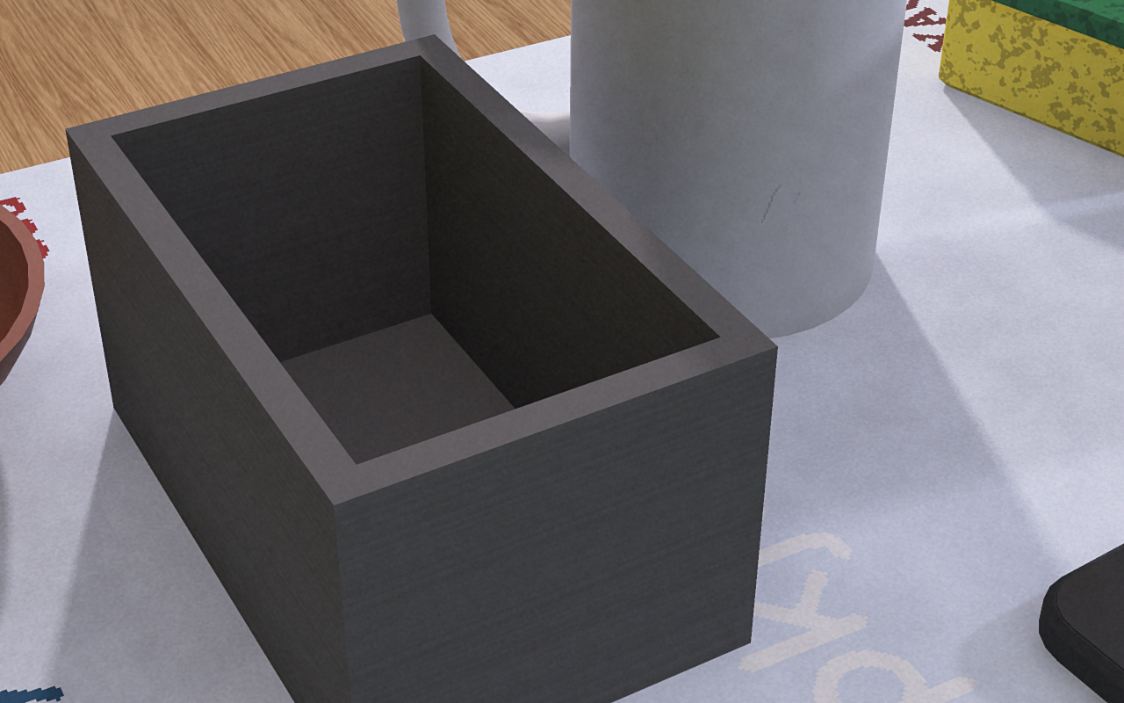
Camera distance of the surface at (x=184, y=66)?
Close to 240.6 centimetres.

Camera distance of the bin at (x=408, y=338)?
Close to 38.6 centimetres.

Camera distance of the surface at (x=84, y=73)?
Close to 239.0 centimetres.

Camera distance of the surface at (x=595, y=145)?
Close to 38.1 centimetres.

Camera distance of the surface at (x=1113, y=573)?
Close to 32.5 centimetres.

Camera distance of the surface at (x=523, y=586)?
Close to 28.5 centimetres.

Let me know the depth of the surface at (x=203, y=86).
Its depth is about 236.5 centimetres.

How far from the camera would you say the surface at (x=1079, y=662) is?
31.3 centimetres or so.

